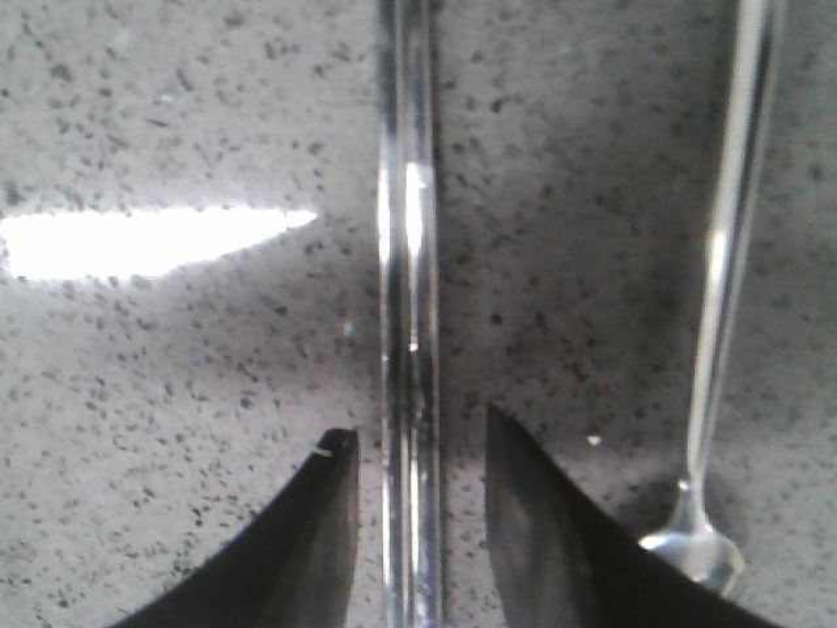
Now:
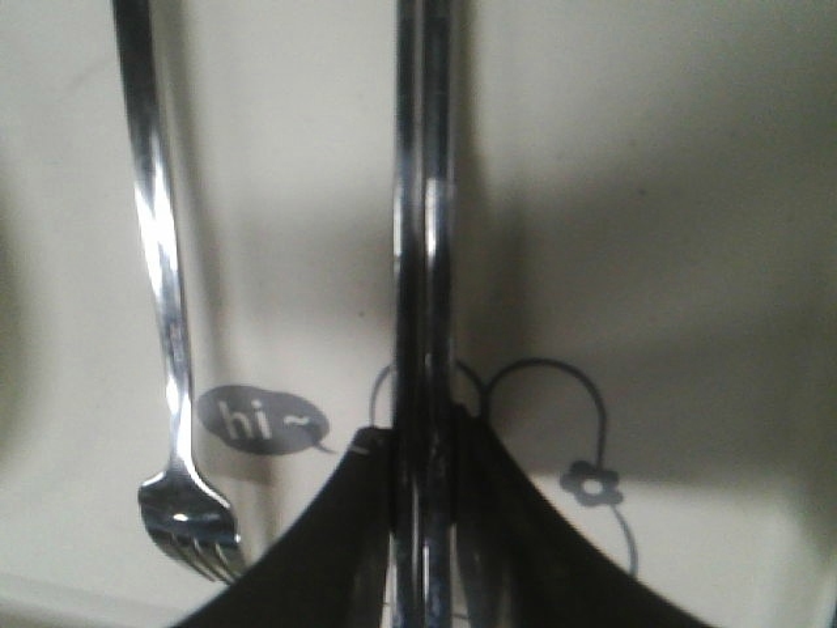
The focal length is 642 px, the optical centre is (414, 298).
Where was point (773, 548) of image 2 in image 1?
out of view
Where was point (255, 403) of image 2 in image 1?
out of view
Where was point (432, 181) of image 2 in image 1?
moved
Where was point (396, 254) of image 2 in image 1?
moved
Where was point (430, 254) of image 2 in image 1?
moved
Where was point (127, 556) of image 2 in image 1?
out of view
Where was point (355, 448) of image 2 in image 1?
on the gripper
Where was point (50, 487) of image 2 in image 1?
out of view
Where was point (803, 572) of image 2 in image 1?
out of view
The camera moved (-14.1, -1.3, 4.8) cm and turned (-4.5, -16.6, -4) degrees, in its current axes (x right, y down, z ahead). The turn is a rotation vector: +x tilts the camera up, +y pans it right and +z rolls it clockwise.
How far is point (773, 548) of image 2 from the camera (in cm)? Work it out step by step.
Same point in image 1: out of view, so can't triangulate
Estimated depth ≈ 12.3 cm
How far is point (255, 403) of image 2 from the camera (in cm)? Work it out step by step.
Same point in image 1: out of view, so can't triangulate
Estimated depth ≈ 14.4 cm
